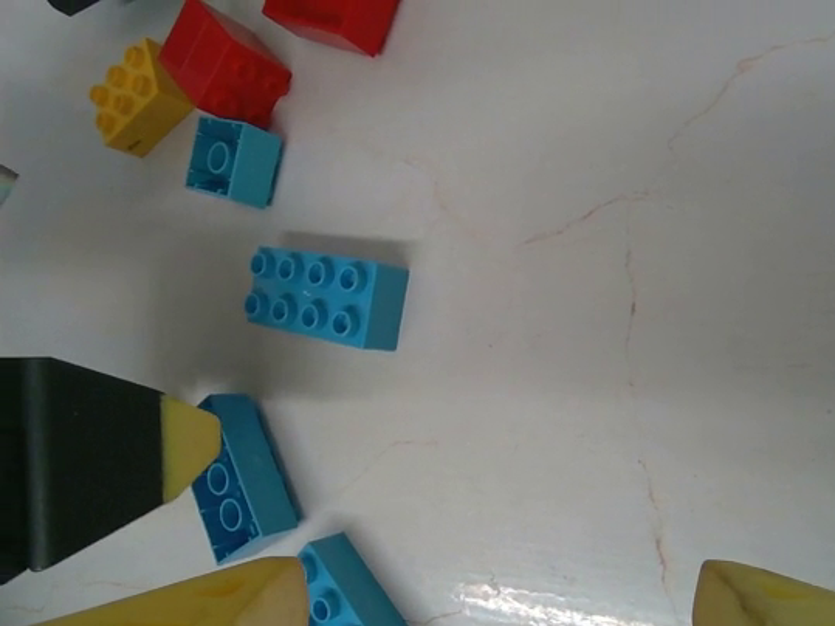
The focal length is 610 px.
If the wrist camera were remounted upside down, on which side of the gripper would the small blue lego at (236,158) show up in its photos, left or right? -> right
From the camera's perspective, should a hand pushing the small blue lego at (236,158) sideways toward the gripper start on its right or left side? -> left
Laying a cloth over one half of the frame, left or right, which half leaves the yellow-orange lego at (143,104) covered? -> left
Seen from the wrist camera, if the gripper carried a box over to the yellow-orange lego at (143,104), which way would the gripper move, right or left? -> left
